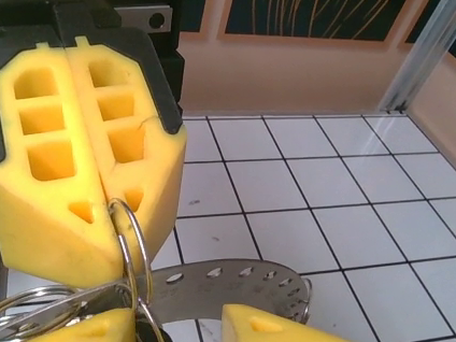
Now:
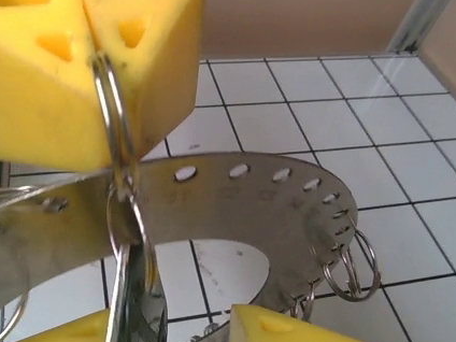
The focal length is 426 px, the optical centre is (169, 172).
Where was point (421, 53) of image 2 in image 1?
[410, 112]
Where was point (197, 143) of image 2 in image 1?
[197, 199]
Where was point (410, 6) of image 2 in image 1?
[398, 69]
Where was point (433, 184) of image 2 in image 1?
[429, 243]
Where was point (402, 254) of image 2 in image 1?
[401, 314]
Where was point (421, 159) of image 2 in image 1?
[415, 218]
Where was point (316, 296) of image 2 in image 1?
out of view
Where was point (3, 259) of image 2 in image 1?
out of view
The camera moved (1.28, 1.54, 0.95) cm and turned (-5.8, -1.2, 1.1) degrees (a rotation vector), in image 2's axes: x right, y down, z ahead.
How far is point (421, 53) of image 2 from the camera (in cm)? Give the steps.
In image 1: (410, 112)
Lens distortion: small
Without the rotation = (410, 112) rotated by (5.8, 1.2, -1.1) degrees = (425, 61)
Shift in y = 61 - 53 = 8 px, too small to triangulate
Depth by eye ≈ 81.4 cm
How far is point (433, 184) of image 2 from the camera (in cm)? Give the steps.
In image 1: (429, 243)
Lens distortion: small
Without the rotation = (429, 243) rotated by (5.8, 1.2, -1.1) degrees = (439, 195)
Shift in y = 195 - 184 = 11 px
Pixels from centre = 195 - 172 = 23 px
Depth = (focal length · move down - pixels from centre · move ahead) / shift = (426 · 1.54 - 23 · 0.95) / 11 = (656.04 - 21.85) / 11 = 634.19 / 11 = 57.7 cm
